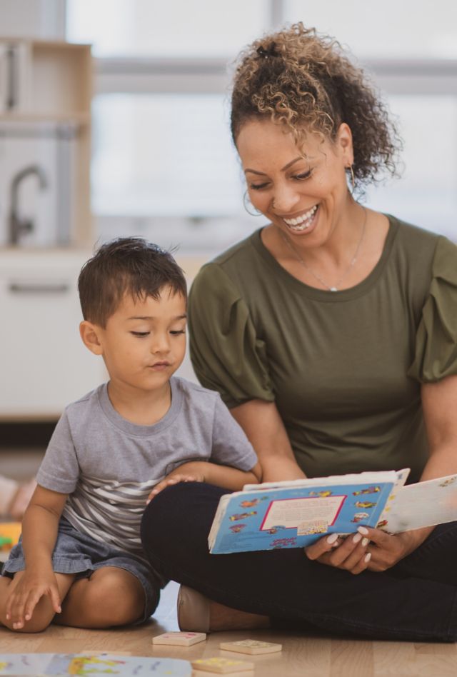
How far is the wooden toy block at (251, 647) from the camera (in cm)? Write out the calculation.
Endpoints: (219, 644), (281, 650)
True size ≈ 7.3 cm
Size in the image = √((281 − 219)² + (650 − 644)²) = 62 px
Focal length ≈ 2000 px
Distance from the camera = focal length × true size / size in the image = 2000 × 7.3 / 62 = 235.5 cm
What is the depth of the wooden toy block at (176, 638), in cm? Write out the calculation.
Endpoints: (152, 638), (205, 640)
True size ≈ 6.3 cm
Size in the image = √((205 − 152)² + (640 − 638)²) = 53 px
Distance from the camera = focal length × true size / size in the image = 2000 × 6.3 / 53 = 237.7 cm
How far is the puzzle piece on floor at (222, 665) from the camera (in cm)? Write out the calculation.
Endpoints: (191, 667), (253, 667)
True size ≈ 7.0 cm
Size in the image = 253 − 191 = 62 px
Distance from the camera = focal length × true size / size in the image = 2000 × 7.0 / 62 = 225.8 cm
